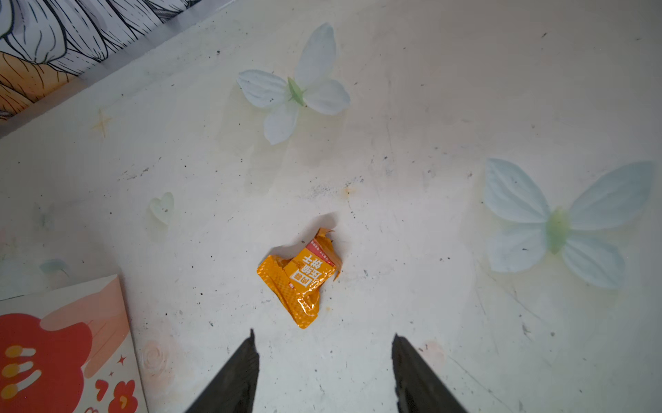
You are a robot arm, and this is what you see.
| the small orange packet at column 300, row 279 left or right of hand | Left |
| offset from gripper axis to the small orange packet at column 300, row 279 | 0.019 m left and 0.045 m down |
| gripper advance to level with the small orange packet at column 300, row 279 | 0.094 m |
